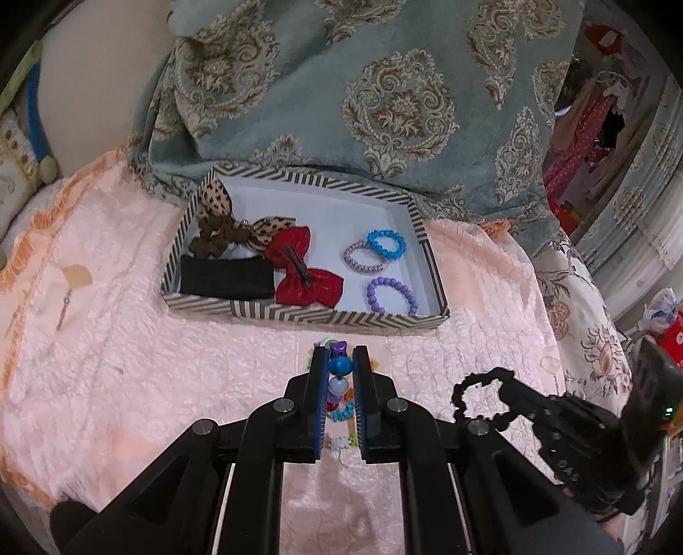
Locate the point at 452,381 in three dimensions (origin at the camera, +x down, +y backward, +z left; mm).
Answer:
(117, -285, -135)

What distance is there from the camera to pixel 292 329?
0.896 ft

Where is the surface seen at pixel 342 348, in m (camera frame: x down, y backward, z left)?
(0.030, -0.122, 0.000)

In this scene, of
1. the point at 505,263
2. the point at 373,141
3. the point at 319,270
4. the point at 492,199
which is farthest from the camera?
the point at 492,199

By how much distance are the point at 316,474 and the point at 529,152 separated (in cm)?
68.7

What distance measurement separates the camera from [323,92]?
0.34 meters

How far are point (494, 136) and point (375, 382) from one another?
1.745 ft

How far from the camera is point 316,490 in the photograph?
179 millimetres

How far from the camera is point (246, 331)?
0.840 ft

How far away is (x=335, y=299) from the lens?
0.998ft

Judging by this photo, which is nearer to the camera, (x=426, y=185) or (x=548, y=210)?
(x=426, y=185)

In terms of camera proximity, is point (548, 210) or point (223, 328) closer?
point (223, 328)

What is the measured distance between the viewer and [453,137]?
1.300 feet

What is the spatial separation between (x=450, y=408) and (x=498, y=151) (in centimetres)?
48.4

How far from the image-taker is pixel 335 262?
0.34 metres

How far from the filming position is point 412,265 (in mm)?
377

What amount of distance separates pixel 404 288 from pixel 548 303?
0.40m
